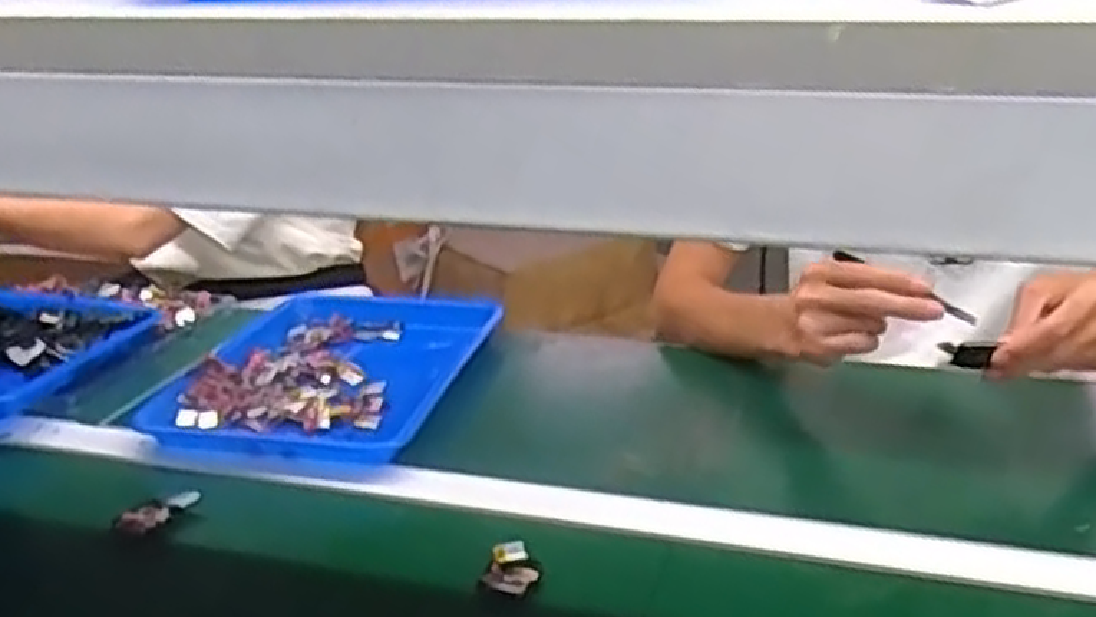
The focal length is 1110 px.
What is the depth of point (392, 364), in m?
1.041
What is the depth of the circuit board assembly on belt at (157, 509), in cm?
83.7
